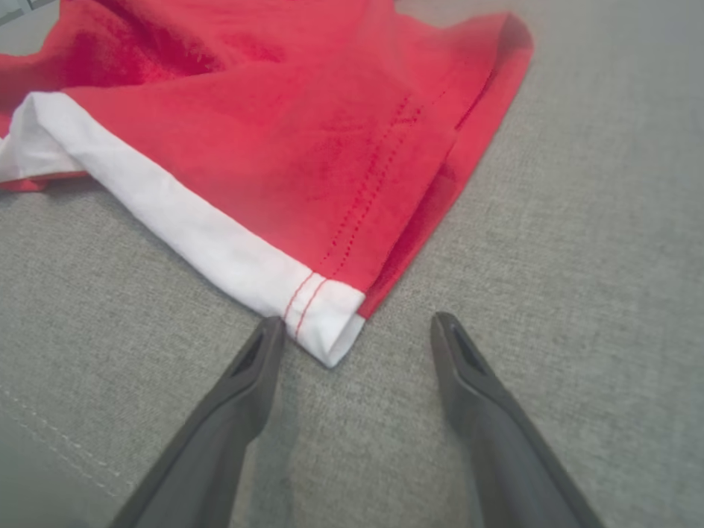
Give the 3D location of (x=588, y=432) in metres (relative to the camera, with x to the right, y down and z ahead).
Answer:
(0.056, 0.040, 0.083)

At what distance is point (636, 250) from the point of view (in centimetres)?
10.3

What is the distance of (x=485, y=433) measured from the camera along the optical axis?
0.222 feet

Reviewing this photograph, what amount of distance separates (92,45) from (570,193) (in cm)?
20.7

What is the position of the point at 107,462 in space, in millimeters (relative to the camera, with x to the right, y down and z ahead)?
(-74, 59, 104)

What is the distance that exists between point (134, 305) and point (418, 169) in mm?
111

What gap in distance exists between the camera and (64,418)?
115 mm

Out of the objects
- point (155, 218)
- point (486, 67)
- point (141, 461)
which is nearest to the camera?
point (141, 461)

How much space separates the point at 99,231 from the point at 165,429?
0.320 ft

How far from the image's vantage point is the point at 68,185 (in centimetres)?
18.0

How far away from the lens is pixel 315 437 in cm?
9.6

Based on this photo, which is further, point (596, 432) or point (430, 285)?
point (430, 285)

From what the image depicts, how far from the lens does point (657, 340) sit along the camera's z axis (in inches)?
3.52

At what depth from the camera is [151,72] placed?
0.586ft

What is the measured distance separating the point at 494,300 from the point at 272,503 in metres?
0.080

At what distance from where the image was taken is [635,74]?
14.8cm

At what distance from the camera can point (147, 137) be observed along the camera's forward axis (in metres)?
0.132

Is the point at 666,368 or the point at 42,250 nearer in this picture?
the point at 666,368

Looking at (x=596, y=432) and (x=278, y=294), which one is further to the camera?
(x=278, y=294)

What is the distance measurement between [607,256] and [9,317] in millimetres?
218

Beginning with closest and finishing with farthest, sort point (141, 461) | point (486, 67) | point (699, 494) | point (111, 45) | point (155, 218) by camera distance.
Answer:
point (699, 494), point (141, 461), point (155, 218), point (486, 67), point (111, 45)

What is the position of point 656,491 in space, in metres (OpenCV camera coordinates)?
(0.067, 0.050, 0.074)
